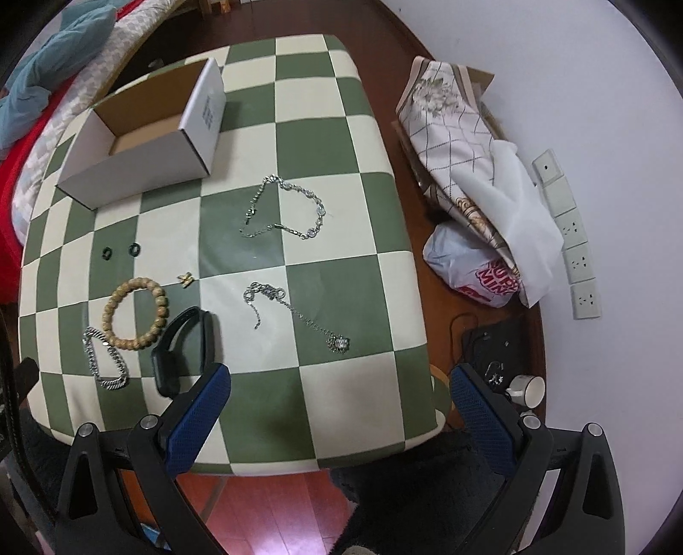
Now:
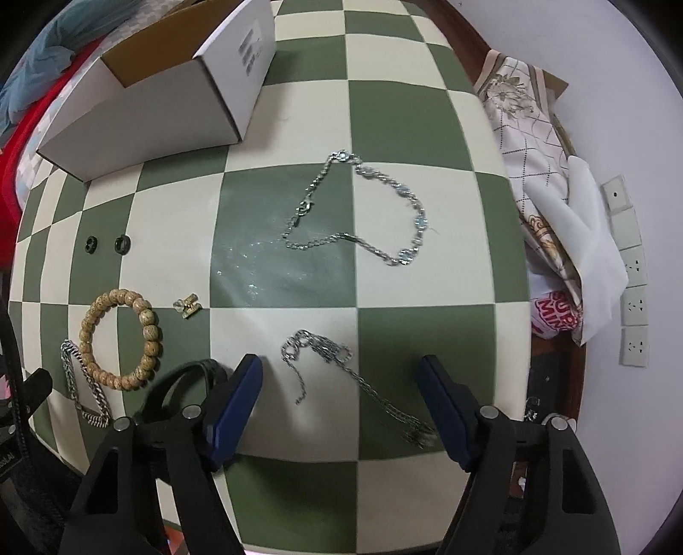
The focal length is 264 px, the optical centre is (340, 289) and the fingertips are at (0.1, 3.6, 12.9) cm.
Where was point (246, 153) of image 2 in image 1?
[213, 183]
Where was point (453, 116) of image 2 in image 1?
[348, 136]
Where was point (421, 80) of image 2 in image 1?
[327, 113]
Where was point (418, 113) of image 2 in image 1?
[322, 139]
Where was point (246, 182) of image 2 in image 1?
[215, 201]
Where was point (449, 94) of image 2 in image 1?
[347, 120]
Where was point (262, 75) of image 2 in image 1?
[218, 125]
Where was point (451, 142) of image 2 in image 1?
[345, 155]
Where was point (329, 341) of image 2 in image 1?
[271, 286]
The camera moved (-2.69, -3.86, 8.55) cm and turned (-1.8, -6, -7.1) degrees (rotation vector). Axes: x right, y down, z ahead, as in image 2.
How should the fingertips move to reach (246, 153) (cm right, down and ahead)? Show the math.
Same point in image 1: (213, 183)
Lens distortion: too large to triangulate
Depth ≈ 13.7 cm
Right of the camera ≈ -5.7 cm
Down from the camera ≈ -8.2 cm
From the fingertips = (right, down, depth) - fingertips = (-5.7, -8.2, 13.7) - (0.1, 3.6, 12.9) = (-5.8, -11.8, 0.8) cm
Is that point where the fingertips would close? no
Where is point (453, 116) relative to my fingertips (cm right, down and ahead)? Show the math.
Same point in image 1: (348, 136)
Lens distortion: too large to triangulate
Depth ≈ 14.2 cm
Right of the camera ≈ 7.9 cm
Down from the camera ≈ -12.1 cm
From the fingertips = (right, down, depth) - fingertips = (7.9, -12.1, 14.2) - (0.1, 3.6, 12.9) = (7.8, -15.7, 1.3) cm
Is that point where the fingertips would close? no
